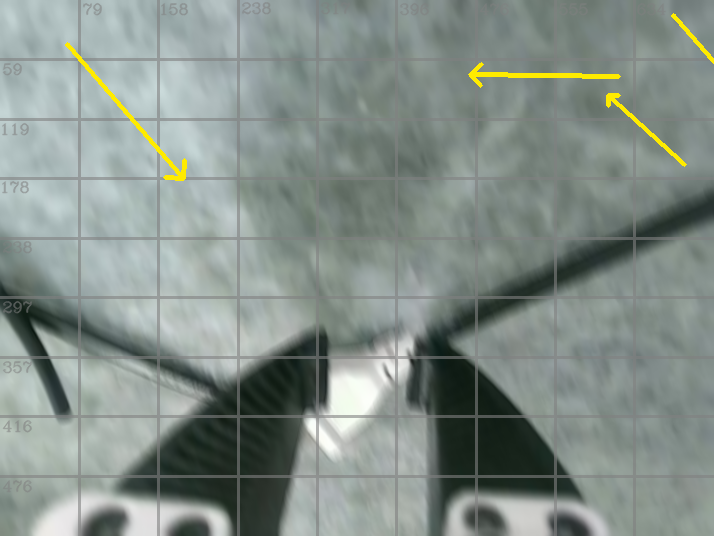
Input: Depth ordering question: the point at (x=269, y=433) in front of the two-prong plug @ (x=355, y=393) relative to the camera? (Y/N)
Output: Y.
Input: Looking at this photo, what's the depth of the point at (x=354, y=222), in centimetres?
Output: 11.7
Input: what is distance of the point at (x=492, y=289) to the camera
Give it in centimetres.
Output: 12.2
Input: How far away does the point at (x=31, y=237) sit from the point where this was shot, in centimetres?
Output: 12.6
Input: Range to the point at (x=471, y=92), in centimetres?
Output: 10.3
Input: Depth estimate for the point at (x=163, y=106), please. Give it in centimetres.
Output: 10.9
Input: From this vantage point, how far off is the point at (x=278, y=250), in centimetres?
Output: 12.1
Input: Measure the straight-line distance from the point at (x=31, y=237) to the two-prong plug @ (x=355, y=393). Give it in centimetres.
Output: 8.9
